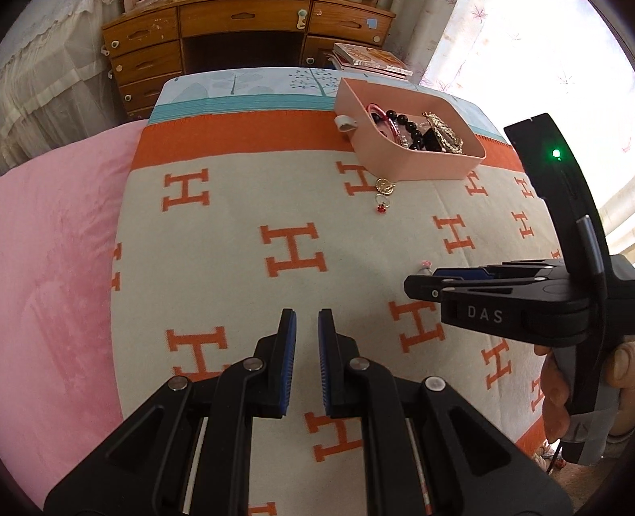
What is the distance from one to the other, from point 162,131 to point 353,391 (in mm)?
313

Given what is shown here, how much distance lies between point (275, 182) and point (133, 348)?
0.629 ft

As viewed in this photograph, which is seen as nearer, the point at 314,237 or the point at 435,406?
the point at 435,406

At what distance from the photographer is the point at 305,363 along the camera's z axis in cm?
16.7

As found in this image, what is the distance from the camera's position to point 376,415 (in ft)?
0.182

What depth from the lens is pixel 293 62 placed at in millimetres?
850

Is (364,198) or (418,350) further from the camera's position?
(364,198)

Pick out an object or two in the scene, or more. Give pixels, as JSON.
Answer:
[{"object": "wooden drawer desk", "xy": [155, 48]}]

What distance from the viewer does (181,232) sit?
18.6 centimetres

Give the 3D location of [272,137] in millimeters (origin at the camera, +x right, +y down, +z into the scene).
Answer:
(-48, -131, 244)

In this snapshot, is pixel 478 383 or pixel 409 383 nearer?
pixel 409 383

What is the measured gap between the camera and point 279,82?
0.968 feet

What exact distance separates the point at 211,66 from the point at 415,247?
1332 mm

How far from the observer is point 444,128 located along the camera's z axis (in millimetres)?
275

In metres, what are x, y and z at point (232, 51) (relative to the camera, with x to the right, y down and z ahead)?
(-0.413, -1.015, 0.854)

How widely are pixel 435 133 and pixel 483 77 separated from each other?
1.589 ft

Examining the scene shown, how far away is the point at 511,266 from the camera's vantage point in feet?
0.483

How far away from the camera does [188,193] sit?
7.90 inches
